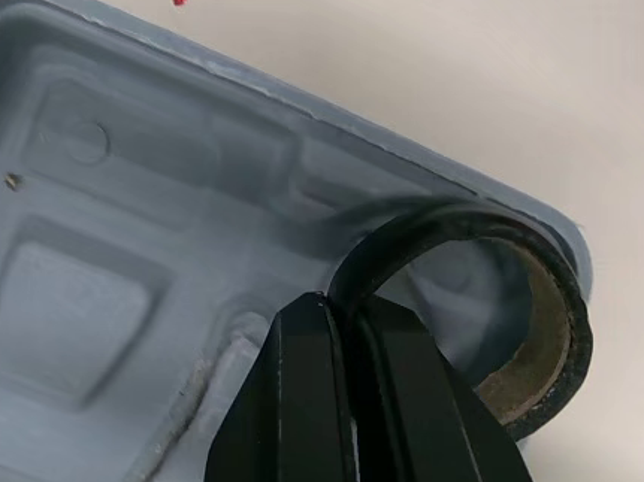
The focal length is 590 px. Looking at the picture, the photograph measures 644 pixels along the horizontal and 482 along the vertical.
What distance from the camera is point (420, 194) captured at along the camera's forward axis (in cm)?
10.2

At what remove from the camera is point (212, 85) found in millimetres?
98

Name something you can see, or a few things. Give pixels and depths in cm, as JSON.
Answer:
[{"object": "dark tape roll", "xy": [558, 299], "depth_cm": 10.0}]

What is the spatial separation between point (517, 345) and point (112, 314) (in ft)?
0.253

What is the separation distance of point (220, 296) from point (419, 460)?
0.055 m

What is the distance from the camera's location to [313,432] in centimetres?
6.3

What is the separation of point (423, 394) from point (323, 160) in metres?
0.047

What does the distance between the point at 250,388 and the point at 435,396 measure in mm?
23

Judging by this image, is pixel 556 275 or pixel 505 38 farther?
pixel 505 38

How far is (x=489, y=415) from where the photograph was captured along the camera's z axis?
0.069 meters

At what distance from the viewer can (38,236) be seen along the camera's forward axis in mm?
101

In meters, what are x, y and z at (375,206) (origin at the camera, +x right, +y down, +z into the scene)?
(0.009, -0.006, 0.103)

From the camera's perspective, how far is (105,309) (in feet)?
0.342

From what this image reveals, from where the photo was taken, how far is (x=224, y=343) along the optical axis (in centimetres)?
10.7

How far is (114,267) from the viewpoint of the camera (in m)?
0.104

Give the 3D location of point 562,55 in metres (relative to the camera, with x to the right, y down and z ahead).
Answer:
(0.048, -0.037, 0.121)
